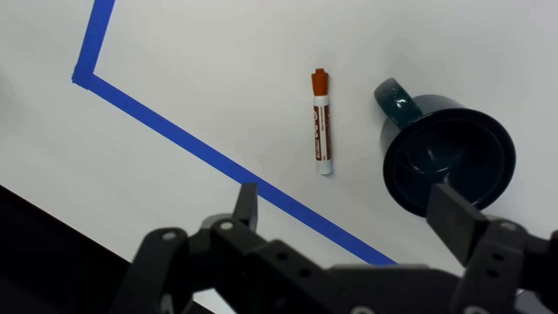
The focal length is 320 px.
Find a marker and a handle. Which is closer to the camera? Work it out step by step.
Marker: at (322, 142), depth ≈ 36.3 cm
Handle: at (402, 110), depth ≈ 27.2 cm
Comparison: 27.2 < 36.3
Closer: handle
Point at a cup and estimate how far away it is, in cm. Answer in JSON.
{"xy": [446, 144], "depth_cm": 32.6}
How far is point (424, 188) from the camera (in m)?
0.30
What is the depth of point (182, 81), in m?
0.39
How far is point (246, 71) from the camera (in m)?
0.37
